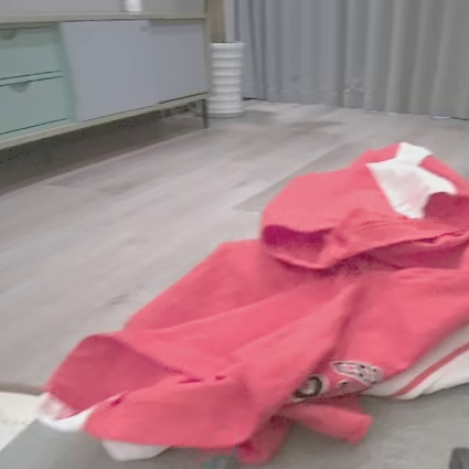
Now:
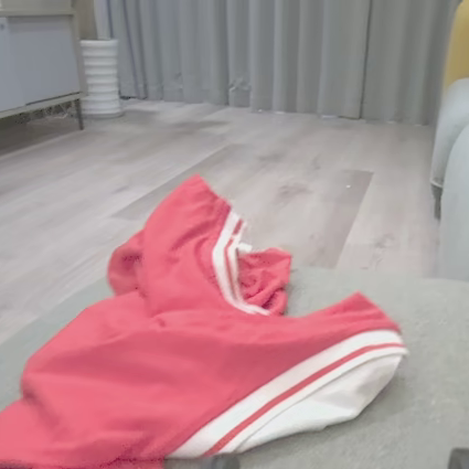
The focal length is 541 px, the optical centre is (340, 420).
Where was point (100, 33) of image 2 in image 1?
[228, 36]
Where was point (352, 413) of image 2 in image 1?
out of view
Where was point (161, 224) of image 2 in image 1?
[340, 192]
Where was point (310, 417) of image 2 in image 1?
out of view
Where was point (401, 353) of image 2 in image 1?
out of view
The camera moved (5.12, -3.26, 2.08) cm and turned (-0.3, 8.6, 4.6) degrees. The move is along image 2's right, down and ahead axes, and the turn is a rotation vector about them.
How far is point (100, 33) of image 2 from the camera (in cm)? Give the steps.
In image 1: (228, 36)
Lens distortion: too large to triangulate
Depth by eye: about 310.2 cm
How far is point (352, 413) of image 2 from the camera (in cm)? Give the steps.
In image 1: out of view, so can't triangulate
Depth by eye: about 28.1 cm
